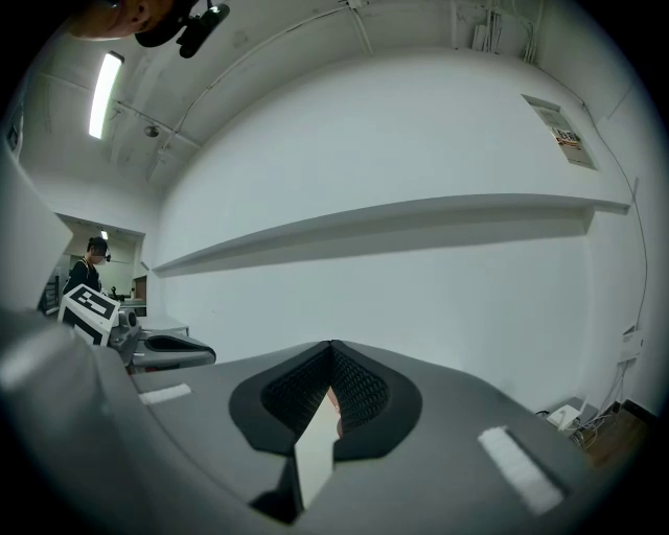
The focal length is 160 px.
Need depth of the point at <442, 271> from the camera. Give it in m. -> I'd estimate 0.571 m.
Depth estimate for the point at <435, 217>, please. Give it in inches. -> The point at <435, 217> sits about 23.4 in away.
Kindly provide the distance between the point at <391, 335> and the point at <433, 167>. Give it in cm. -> Roughly 68.9 cm in a straight line.
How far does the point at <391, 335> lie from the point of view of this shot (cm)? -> 62.5 cm.
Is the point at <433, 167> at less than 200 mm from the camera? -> no
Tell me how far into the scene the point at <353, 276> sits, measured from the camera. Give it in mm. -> About 714 mm from the camera.
